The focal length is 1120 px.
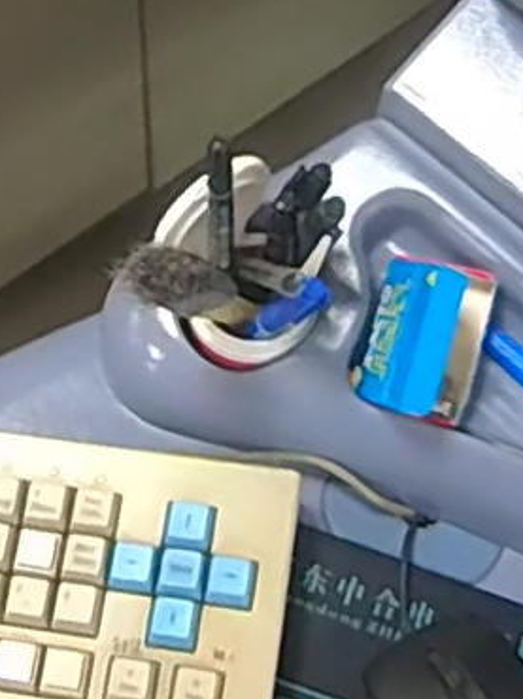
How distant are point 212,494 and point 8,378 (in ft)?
0.411

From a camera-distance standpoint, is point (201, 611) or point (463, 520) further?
point (463, 520)

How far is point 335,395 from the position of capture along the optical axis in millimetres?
452

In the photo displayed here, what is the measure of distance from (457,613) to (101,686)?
14.7cm

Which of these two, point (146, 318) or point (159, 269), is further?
point (146, 318)

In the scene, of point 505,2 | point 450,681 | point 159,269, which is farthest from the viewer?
point 505,2

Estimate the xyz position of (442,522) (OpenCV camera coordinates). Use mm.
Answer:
(76, 73, 473)

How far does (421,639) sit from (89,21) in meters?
0.717

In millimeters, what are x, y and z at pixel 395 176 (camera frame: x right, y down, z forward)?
(54, -69, 471)

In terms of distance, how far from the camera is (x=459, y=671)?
418 millimetres

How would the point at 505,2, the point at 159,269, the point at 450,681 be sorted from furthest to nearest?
the point at 505,2, the point at 450,681, the point at 159,269

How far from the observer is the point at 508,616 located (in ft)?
1.485

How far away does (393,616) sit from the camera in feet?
1.471

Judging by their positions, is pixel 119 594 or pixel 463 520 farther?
pixel 463 520

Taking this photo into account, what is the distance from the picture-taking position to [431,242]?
46.9cm

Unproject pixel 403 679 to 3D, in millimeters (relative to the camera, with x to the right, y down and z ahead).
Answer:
(54, 125, 421)

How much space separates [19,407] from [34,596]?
103 mm

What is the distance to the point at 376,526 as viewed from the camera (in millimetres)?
467

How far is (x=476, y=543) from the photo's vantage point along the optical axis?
0.469 meters

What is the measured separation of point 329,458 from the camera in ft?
1.525

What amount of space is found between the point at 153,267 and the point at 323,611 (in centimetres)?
16.5

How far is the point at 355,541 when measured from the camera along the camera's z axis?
1.519ft

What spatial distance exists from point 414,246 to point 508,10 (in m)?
0.096
